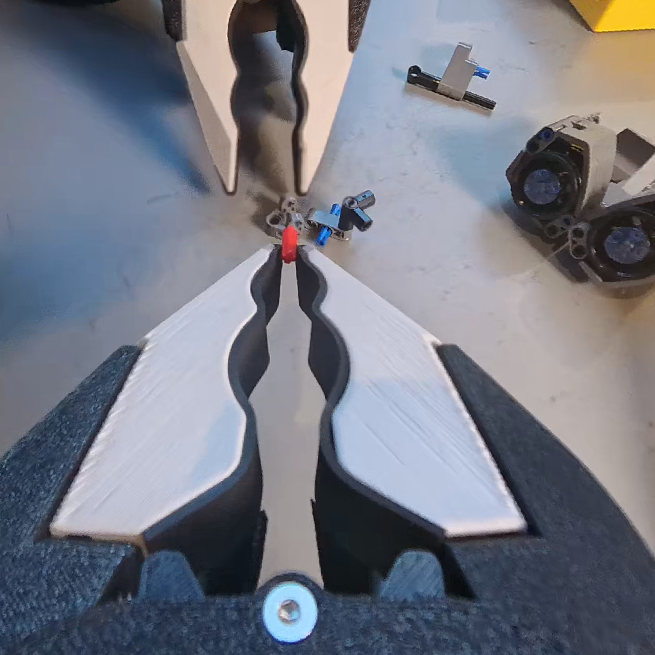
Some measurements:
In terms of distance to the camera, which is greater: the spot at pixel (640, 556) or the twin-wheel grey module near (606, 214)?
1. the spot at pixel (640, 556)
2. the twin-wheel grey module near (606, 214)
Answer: 2
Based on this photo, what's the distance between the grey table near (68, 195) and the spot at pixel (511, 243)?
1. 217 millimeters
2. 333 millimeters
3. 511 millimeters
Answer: 1
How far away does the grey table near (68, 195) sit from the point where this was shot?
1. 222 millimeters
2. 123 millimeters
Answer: 1
